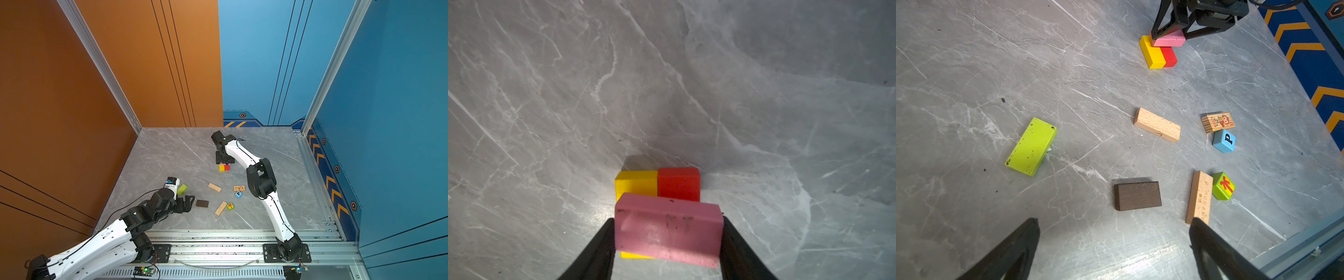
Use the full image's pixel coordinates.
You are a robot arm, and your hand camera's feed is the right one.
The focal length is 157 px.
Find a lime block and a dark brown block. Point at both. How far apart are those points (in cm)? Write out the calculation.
Lime block: pixel (1031, 146), depth: about 18.2 cm
Dark brown block: pixel (1138, 196), depth: about 20.1 cm
Difference across the image: about 13.9 cm
Depth difference = 20.1 - 18.2 = 1.9 cm
Distance = sqrt(difference across the image^2 + depth difference^2) = sqrt(13.9^2 + 1.9^2) = 14.0 cm
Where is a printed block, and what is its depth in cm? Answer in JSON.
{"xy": [1217, 121], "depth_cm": 28.6}
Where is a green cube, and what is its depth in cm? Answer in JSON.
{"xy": [1223, 185], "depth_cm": 24.0}
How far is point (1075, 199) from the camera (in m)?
0.192
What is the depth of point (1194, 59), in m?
0.348
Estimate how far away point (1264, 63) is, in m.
0.439
